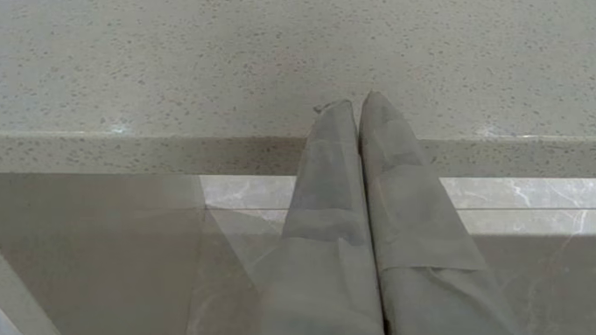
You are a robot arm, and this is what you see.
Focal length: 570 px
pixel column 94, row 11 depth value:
469mm
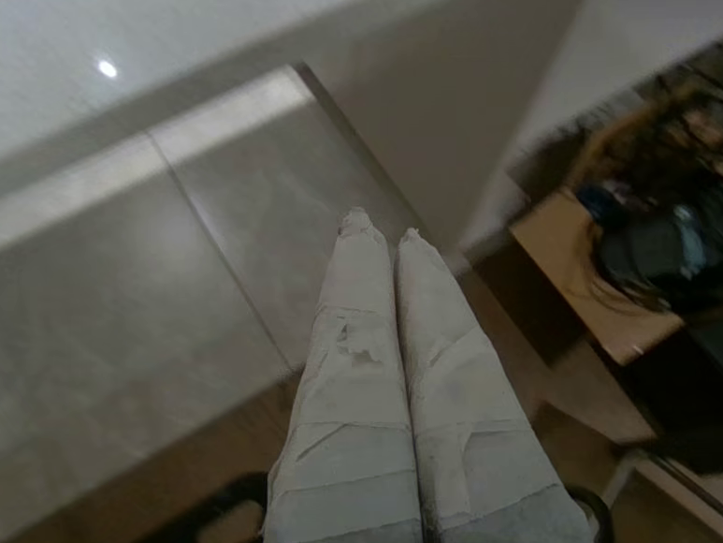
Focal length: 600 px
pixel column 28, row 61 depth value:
350mm
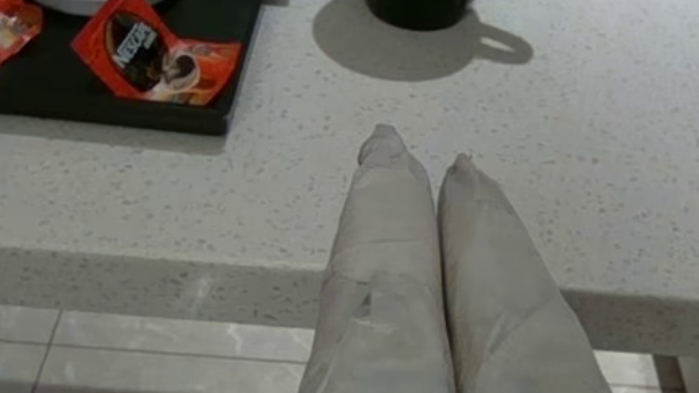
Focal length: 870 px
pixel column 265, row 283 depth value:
343mm
